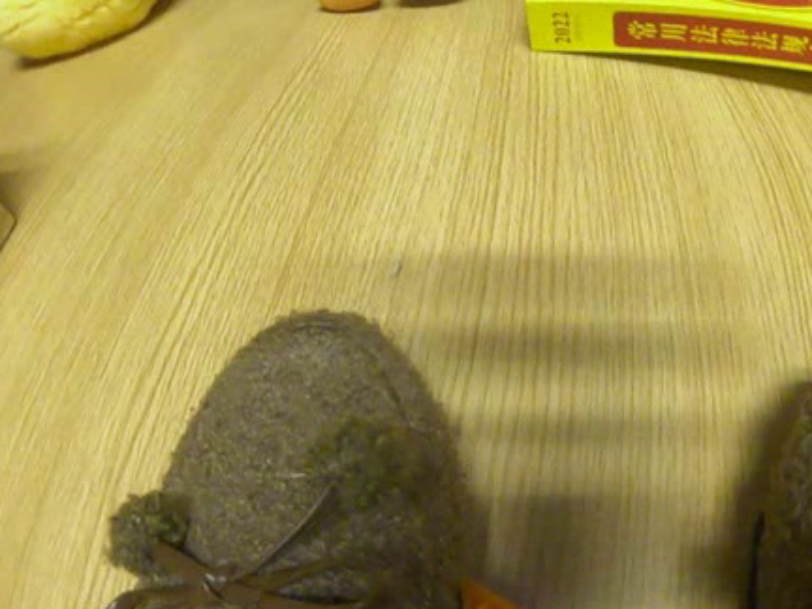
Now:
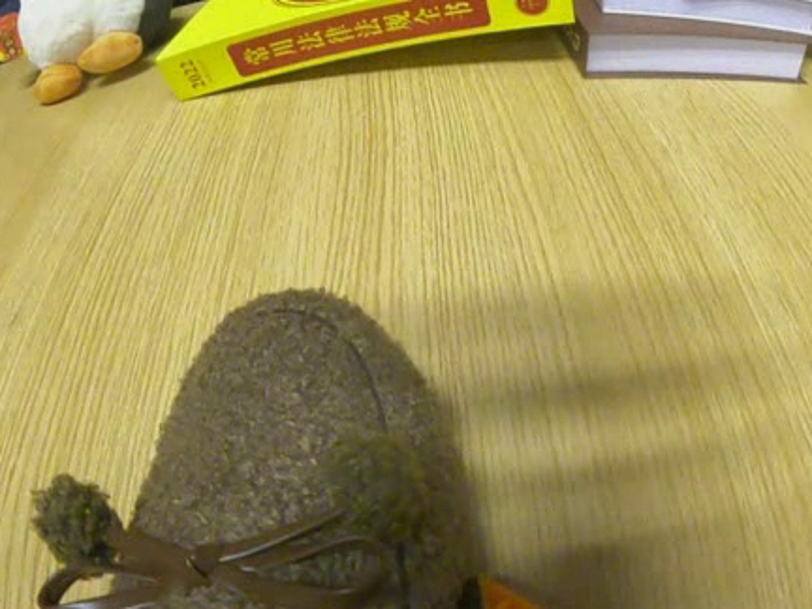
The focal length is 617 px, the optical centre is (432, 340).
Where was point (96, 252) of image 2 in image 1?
[506, 212]
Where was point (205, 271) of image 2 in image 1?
[668, 268]
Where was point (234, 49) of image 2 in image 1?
[620, 17]
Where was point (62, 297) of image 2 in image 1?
[472, 259]
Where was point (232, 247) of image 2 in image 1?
[689, 247]
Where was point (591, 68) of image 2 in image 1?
out of view
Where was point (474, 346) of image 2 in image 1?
out of view
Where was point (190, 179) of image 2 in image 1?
[603, 152]
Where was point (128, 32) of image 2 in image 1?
out of view
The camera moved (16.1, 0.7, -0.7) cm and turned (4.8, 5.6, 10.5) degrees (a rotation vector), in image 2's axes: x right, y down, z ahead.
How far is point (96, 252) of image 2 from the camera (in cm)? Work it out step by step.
Same point in image 1: (506, 212)
Lens distortion: too large to triangulate
Estimated depth: about 26.9 cm
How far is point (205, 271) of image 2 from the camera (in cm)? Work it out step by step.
Same point in image 1: (668, 268)
Lens distortion: too large to triangulate
Estimated depth: about 24.9 cm
